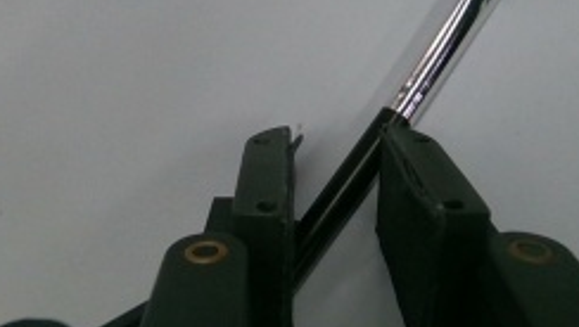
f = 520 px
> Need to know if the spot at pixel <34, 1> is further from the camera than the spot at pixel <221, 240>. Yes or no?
Yes.
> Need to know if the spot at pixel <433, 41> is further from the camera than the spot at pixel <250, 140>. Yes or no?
Yes.
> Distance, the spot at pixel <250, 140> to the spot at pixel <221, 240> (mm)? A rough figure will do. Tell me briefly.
Roughly 26 mm in a straight line.
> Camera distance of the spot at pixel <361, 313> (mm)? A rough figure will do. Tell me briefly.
It's about 107 mm away.
